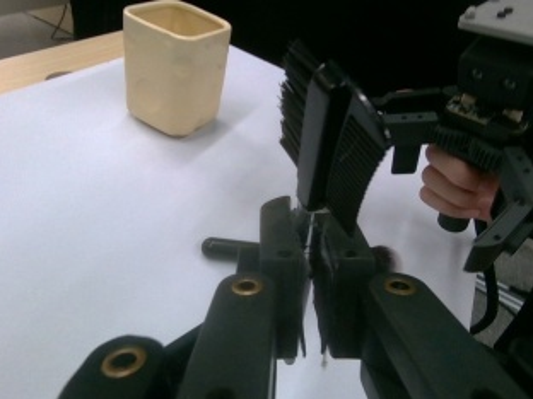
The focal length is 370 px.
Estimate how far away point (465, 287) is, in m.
0.34
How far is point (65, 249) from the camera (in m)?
0.27
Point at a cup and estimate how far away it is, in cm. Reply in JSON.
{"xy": [176, 38], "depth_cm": 31.4}
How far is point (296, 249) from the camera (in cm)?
8.1
